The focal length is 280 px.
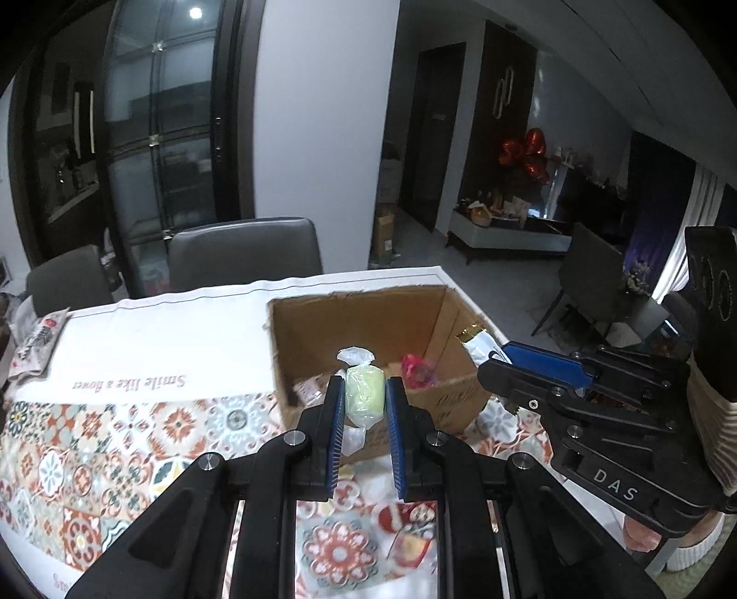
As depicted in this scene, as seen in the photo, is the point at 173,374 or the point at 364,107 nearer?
the point at 173,374

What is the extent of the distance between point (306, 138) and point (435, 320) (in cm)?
109.0

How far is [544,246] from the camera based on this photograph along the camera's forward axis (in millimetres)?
2532

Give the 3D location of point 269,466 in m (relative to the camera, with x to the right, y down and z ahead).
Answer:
(-0.026, 0.042, 0.067)

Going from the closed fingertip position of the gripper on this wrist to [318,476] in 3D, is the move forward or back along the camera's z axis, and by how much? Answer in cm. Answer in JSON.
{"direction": "back", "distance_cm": 6.1}

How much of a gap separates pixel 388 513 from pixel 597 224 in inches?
156.68

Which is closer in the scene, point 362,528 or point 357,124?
point 362,528

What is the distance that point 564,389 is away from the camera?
0.10m

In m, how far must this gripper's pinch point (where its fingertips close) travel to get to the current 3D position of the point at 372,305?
0.22

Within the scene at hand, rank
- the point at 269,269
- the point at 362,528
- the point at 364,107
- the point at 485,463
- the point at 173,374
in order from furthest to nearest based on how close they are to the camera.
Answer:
1. the point at 364,107
2. the point at 269,269
3. the point at 173,374
4. the point at 362,528
5. the point at 485,463

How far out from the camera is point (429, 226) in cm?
293.7

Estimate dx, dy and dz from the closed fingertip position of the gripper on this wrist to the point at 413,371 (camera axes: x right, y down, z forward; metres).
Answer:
(0.068, 0.045, 0.254)

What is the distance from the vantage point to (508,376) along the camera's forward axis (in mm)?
128

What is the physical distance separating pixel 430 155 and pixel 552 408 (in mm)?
3184

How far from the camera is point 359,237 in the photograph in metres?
1.49

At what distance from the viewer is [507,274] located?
2.36 meters

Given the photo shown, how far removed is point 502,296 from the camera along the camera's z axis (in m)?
2.06

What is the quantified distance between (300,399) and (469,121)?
2590mm

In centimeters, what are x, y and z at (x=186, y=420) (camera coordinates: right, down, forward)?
(-25.5, 15.3, 32.5)

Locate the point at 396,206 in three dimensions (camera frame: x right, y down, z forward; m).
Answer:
(0.413, -1.402, 3.507)

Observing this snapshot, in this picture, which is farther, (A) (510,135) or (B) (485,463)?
(A) (510,135)

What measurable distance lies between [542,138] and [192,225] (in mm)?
2997

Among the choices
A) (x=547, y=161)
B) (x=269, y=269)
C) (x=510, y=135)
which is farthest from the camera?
(x=547, y=161)

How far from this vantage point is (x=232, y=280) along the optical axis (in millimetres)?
608

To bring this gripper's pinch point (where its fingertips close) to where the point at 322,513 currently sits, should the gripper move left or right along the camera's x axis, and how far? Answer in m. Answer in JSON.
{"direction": "left", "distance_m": 0.048}

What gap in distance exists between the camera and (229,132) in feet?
3.25

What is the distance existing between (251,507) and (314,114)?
4.379 ft
